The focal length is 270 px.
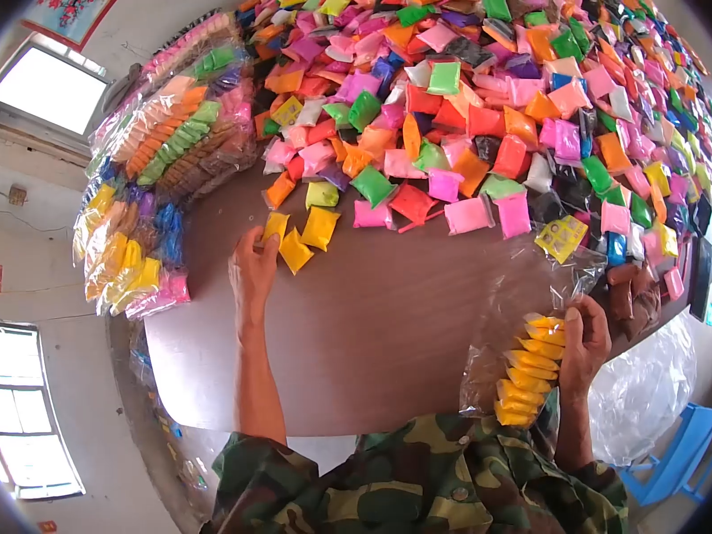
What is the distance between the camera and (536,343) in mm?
298

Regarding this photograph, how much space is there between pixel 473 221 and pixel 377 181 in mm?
152

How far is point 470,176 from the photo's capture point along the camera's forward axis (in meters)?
0.36

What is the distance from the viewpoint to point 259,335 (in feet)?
1.23

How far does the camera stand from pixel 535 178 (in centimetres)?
32.1

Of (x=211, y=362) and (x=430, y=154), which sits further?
(x=211, y=362)

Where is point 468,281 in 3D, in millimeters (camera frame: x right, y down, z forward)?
(159, 21, 365)

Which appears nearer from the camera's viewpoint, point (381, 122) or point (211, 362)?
point (381, 122)

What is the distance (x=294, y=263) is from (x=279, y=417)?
10.06 inches

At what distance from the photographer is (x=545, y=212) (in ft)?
1.01

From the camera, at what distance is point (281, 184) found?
1.550ft

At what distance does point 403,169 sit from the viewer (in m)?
0.38

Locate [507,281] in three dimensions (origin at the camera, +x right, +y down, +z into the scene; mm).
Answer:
(213, 21, 342)

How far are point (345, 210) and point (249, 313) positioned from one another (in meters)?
0.22

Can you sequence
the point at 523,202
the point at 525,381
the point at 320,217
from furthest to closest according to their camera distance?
1. the point at 320,217
2. the point at 523,202
3. the point at 525,381

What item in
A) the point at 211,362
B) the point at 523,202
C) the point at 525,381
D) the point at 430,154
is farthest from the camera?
the point at 211,362

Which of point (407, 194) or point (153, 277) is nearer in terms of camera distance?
point (407, 194)

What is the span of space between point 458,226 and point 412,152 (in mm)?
122

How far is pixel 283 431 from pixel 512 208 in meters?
0.46

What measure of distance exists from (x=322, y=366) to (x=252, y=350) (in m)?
0.13

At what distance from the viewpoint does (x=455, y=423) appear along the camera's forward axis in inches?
12.27

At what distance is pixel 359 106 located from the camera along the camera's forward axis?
37.5 centimetres

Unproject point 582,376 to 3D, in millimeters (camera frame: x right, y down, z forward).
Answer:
(280, 137, 229)
